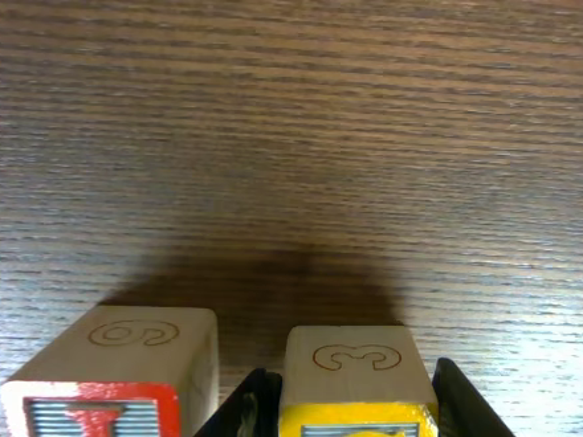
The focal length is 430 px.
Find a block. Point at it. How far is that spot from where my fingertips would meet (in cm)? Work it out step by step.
Where the fingertips would meet: pixel (337, 391), depth ~ 9.5 cm
Block: pixel (359, 401), depth ~ 7.4 cm
Forward = object depth - fingertip depth = 7.4 - 9.5 = -2.1 cm
Right of the fingertips ~ 0.4 cm
Down from the fingertips ~ -0.6 cm
Distance = sqrt(forward**2 + right**2 + down**2) = sqrt((-2.1)**2 + 0.4**2 + (-0.6)**2) = 2.2 cm
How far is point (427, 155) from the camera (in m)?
0.096
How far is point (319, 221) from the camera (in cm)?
9.9
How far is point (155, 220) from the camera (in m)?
0.097
